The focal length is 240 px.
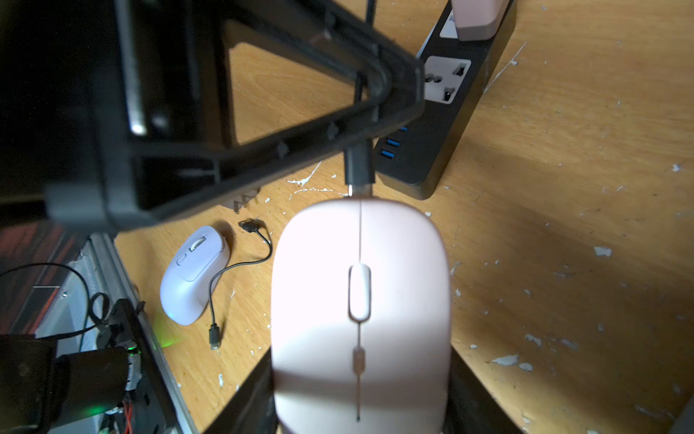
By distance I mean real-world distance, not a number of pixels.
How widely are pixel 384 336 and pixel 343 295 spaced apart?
16 mm

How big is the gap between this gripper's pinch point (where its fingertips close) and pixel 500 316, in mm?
112

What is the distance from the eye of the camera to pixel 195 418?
0.249 metres

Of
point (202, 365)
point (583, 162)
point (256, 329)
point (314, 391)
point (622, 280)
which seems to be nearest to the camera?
point (314, 391)

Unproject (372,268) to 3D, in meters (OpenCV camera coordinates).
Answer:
(0.006, 0.014, 0.068)

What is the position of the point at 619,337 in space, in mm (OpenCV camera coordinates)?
(143, 61, 129)

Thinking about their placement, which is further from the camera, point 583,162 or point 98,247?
point 98,247

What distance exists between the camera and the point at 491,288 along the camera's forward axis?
0.160m

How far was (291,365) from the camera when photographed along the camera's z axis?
7.0 cm

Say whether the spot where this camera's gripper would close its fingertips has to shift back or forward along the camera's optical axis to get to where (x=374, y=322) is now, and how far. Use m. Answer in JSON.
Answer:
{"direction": "back", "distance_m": 0.028}

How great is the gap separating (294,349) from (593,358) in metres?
0.165

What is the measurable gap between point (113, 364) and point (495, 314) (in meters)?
0.391

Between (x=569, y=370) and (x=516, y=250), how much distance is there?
2.57 inches

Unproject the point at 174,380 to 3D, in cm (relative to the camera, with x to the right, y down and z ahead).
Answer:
(-20.3, 17.6, 27.7)

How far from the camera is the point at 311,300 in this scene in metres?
0.069

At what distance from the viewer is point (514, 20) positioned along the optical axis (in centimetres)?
18.7

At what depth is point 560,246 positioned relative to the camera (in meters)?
0.149

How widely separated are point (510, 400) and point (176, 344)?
339mm

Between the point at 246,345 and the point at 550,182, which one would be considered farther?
the point at 246,345

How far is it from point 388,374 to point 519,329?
4.97 inches

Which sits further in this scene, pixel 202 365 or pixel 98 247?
pixel 98 247

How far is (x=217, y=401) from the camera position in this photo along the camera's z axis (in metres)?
0.241

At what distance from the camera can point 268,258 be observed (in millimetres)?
254

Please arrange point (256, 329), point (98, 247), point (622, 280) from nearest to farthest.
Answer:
1. point (622, 280)
2. point (256, 329)
3. point (98, 247)

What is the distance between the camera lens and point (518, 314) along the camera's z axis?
0.151m

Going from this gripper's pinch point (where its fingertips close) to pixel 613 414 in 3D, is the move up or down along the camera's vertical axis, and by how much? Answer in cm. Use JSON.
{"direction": "down", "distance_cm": 4.5}

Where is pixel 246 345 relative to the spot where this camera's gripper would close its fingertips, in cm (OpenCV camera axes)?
(-10.5, 7.0, 14.6)
